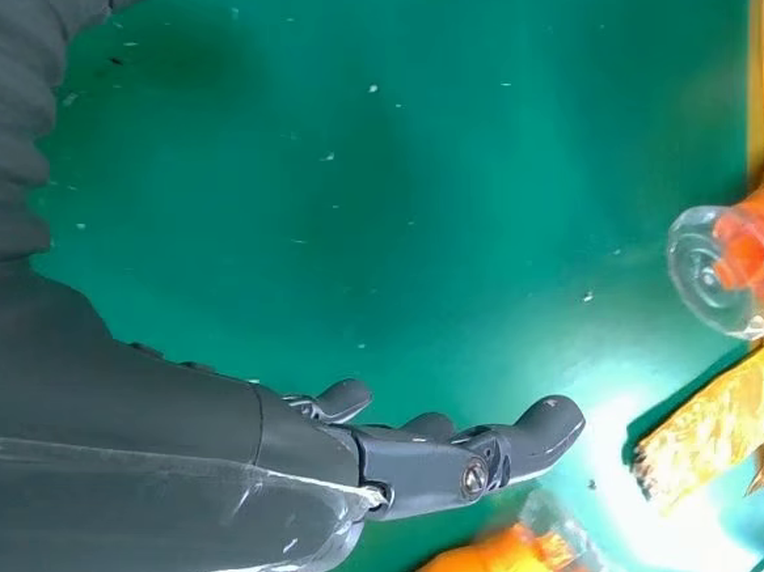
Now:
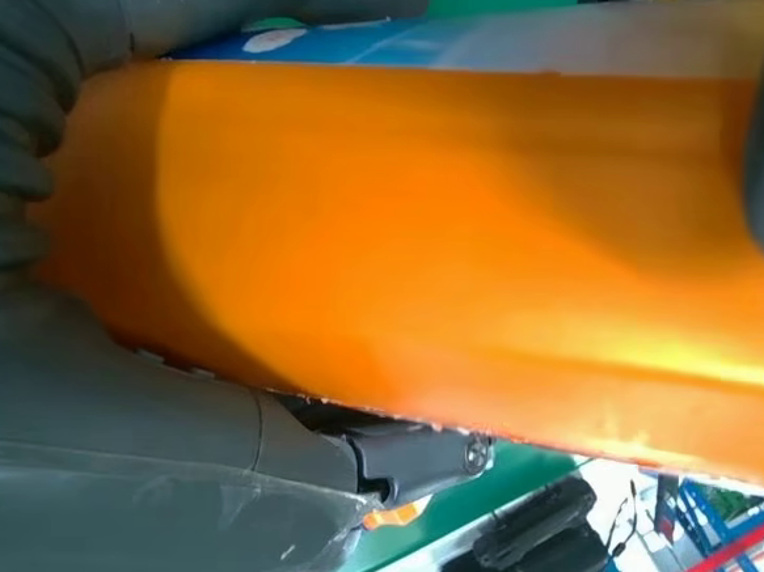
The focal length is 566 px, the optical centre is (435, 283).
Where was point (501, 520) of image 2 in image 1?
out of view
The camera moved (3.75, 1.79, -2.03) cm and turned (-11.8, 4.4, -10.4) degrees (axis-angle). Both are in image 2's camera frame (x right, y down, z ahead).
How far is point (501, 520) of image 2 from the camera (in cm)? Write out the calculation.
Match in image 1: out of view, so can't triangulate
Depth by eye: about 78.3 cm
